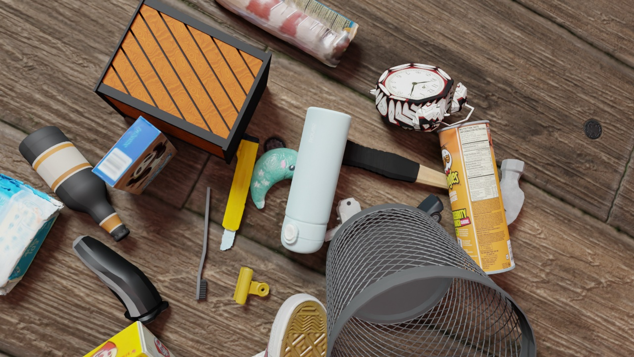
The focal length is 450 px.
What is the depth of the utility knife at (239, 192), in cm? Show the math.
Edge pixels: (251, 135), (225, 250)
True span across the line of sight ≈ 17.5 cm
Span in pixels = √((251 - 225)² + (250 - 135)²) = 118 px
Depth = focal length · true span / span in pixels = 450 · 17.5 / 118 = 66.7 cm
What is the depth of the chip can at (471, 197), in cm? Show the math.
Edge pixels: (462, 123), (490, 273)
True span across the line of sight ≈ 22.7 cm
Span in pixels = √((490 - 462)² + (273 - 123)²) = 153 px
Depth = focal length · true span / span in pixels = 450 · 22.7 / 153 = 66.8 cm
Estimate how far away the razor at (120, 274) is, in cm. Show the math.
Edge pixels: (80, 236), (150, 322)
True span across the line of sight ≈ 15.6 cm
Span in pixels = √((150 - 80)² + (322 - 236)²) = 111 px
Depth = focal length · true span / span in pixels = 450 · 15.6 / 111 = 63.2 cm
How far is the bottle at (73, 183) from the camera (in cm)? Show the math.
Edge pixels: (33, 131), (124, 238)
True span across the line of sight ≈ 19.4 cm
Span in pixels = √((124 - 33)² + (238 - 131)²) = 140 px
Depth = focal length · true span / span in pixels = 450 · 19.4 / 140 = 62.4 cm
